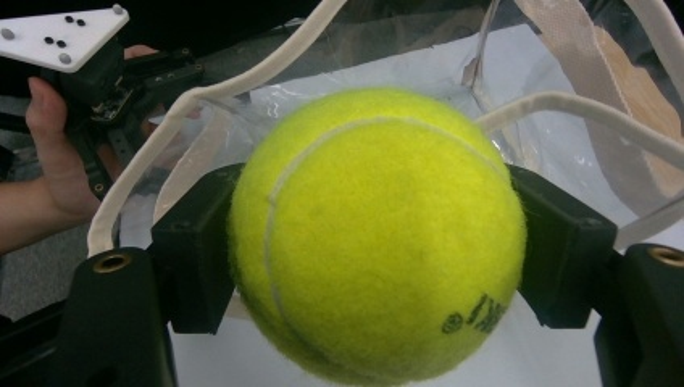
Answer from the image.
1. Locate the yellow-green tennis ball and estimate the distance from the camera (millimeters). It may not be in the frame, in which case answer skip.
(x=371, y=234), 49 millimeters
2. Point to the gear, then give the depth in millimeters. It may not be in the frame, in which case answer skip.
skip
